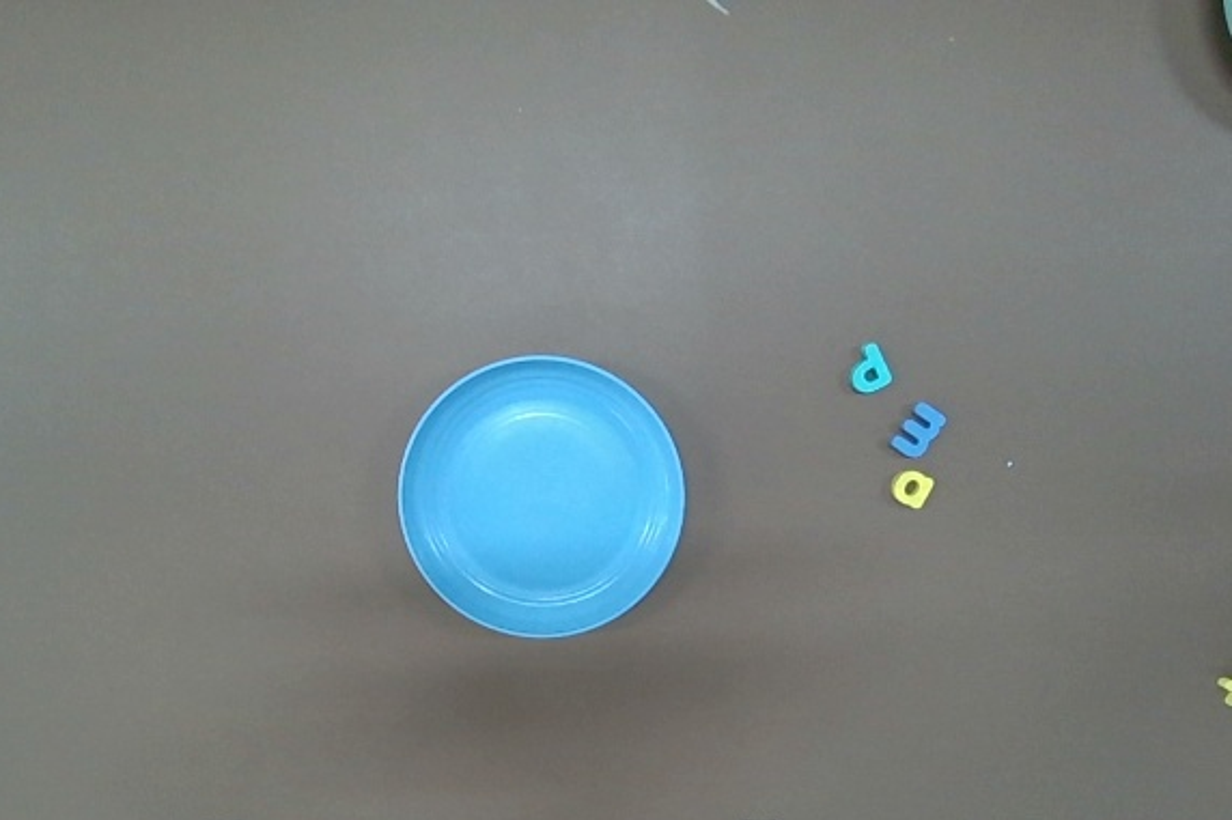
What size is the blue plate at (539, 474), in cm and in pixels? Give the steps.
Actual span ≈ 19.7 cm
Opposite edges: (399, 496), (683, 496)
Span in the image = 683 − 399 = 284 px
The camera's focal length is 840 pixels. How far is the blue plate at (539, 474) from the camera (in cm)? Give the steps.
Depth = focal length × actual span / span in the image = 840 × 19.7 / 284 = 58.3 cm
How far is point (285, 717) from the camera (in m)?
0.64
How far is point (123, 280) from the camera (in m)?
0.58
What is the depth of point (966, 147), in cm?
55.6
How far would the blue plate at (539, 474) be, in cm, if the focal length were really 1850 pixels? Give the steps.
Depth = focal length × actual span / span in the image = 1850 × 19.7 / 284 = 128.3 cm
